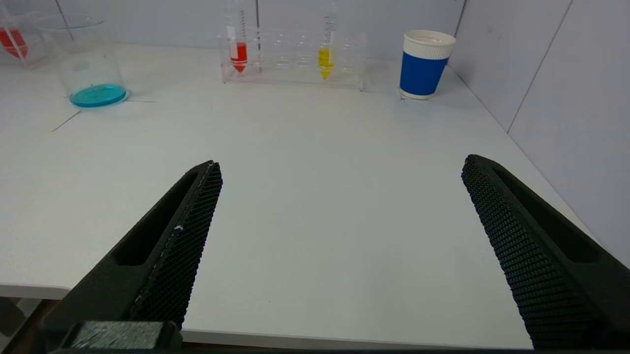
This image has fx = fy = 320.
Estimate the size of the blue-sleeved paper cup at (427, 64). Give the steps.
True size: about 10.9 cm
Edge pixels: (424, 99), (430, 31)
Size in the image = sqrt((430 - 424)^2 + (99 - 31)^2) = 68 px
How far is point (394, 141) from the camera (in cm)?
40.7
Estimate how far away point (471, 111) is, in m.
0.49
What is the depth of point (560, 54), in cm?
35.2
